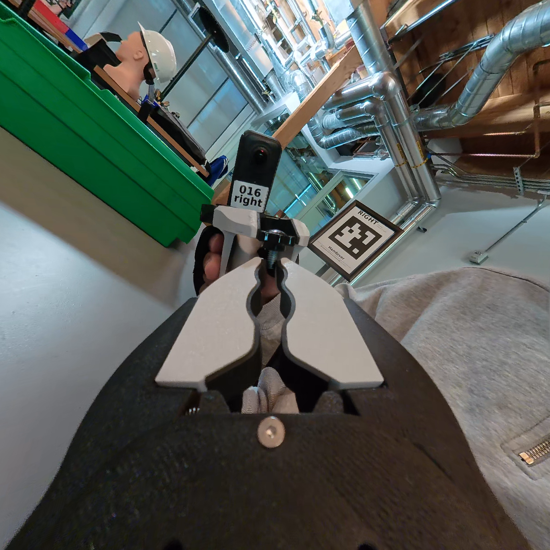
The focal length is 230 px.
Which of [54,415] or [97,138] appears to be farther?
[97,138]

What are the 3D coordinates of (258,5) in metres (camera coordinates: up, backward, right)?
(3.980, -3.405, -0.247)

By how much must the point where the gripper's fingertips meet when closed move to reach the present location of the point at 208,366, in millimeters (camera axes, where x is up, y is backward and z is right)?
(-36, 76, -18)

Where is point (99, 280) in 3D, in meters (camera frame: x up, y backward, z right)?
(-0.005, -0.199, -0.151)

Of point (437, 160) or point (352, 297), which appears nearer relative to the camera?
point (352, 297)

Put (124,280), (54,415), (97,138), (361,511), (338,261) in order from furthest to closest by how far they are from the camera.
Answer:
(338,261), (97,138), (124,280), (54,415), (361,511)

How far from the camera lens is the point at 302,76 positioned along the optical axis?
133.72 inches

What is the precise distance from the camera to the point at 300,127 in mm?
2708

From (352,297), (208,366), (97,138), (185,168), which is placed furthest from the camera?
(185,168)

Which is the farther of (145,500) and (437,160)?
(437,160)

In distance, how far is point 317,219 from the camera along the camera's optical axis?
4.712 meters

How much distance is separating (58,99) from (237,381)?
37.4cm

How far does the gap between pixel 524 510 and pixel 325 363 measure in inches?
9.26

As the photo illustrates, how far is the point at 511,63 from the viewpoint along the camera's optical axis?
1.538 meters

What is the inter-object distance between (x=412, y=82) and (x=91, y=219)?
387.8cm

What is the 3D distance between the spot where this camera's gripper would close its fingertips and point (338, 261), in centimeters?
80.1

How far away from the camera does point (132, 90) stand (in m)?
1.360

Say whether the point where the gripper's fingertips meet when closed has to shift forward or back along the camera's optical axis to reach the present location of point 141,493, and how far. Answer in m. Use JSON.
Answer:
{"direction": "back", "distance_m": 0.102}

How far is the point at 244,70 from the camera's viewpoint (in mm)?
4917

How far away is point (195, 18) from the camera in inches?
179.93

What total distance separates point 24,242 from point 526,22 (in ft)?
8.051

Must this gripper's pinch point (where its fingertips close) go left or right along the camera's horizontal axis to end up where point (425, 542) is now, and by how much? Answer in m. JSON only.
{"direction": "right", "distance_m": 0.026}

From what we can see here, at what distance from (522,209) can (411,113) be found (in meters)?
1.454

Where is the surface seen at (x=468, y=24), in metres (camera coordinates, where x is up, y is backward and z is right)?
(2.318, -2.138, 1.793)

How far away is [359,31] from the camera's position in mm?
2086

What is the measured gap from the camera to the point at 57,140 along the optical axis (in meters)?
0.274

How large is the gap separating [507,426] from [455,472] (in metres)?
0.236
